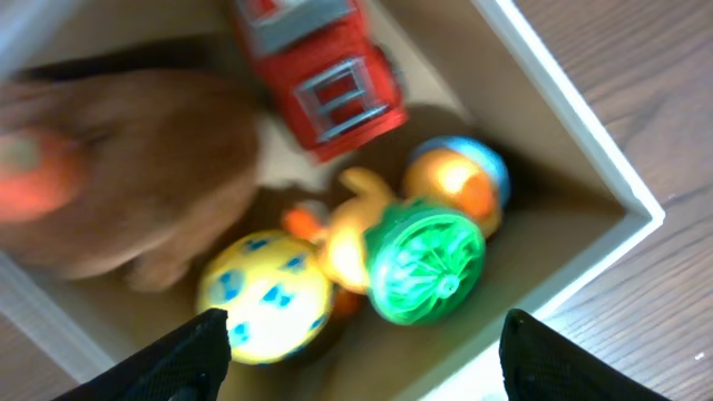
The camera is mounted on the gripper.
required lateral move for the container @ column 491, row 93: right
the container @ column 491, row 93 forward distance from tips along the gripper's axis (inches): 3.8
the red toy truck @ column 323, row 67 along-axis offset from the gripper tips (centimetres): 9.5
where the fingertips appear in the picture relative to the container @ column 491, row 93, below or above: below
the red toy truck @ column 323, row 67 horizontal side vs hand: left
